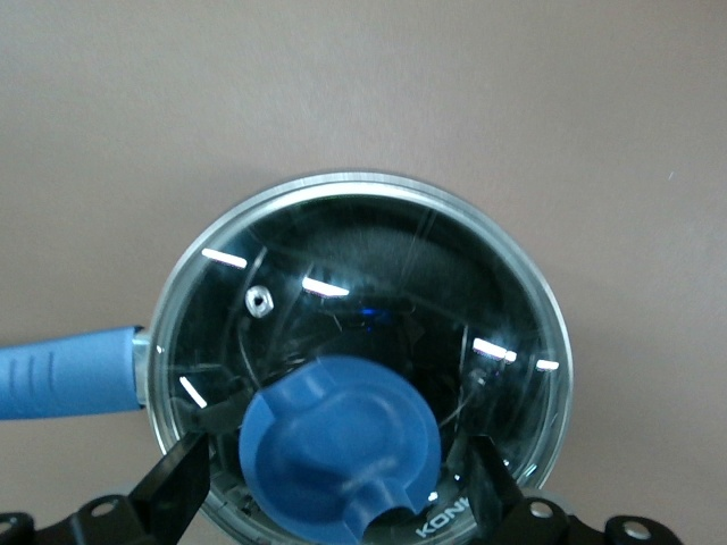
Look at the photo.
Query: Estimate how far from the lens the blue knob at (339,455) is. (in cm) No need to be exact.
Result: 14 centimetres.
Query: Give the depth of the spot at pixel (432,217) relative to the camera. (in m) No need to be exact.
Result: 0.17 metres.
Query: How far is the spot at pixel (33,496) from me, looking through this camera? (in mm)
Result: 291 millimetres.
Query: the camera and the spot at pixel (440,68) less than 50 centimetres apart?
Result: Yes.
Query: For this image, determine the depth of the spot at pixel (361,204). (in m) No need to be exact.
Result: 0.17 metres.
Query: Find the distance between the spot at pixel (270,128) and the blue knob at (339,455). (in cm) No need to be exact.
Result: 19 centimetres.
